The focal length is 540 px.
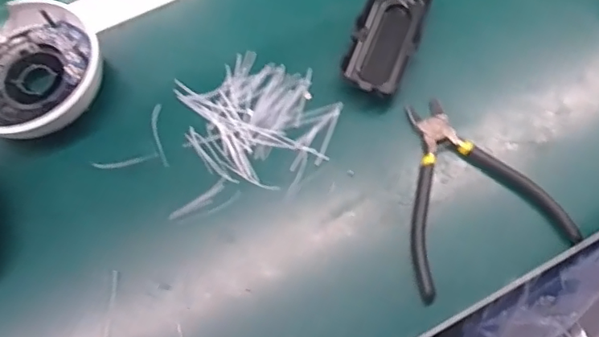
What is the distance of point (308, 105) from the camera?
0.434 m

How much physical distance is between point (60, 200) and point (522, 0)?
0.437 meters

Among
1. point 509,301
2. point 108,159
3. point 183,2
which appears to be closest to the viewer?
point 108,159

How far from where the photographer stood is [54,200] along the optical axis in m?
0.417

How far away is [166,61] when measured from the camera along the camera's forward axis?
450 millimetres

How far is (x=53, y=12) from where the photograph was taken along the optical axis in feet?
1.447

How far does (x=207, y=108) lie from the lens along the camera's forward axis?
0.434 m

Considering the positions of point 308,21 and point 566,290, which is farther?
point 566,290

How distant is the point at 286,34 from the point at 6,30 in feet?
0.765

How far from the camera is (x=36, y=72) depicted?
446mm

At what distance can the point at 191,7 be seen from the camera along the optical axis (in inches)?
18.59

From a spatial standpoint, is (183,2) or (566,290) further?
(566,290)

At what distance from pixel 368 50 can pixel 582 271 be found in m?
0.322

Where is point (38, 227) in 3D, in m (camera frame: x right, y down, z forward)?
(-0.194, 0.043, 0.411)

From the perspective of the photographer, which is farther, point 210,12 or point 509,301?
point 509,301

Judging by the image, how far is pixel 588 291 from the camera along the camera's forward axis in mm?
559

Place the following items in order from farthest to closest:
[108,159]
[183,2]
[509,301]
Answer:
[509,301], [183,2], [108,159]

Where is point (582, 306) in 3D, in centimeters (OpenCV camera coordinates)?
(29.8, 14.4, 56.3)

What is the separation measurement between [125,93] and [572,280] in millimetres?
465

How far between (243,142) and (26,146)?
0.168m

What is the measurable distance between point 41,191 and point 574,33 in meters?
0.483

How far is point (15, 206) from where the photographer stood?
411 mm

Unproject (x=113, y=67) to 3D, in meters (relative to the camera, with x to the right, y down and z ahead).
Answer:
(-0.153, -0.084, 0.446)
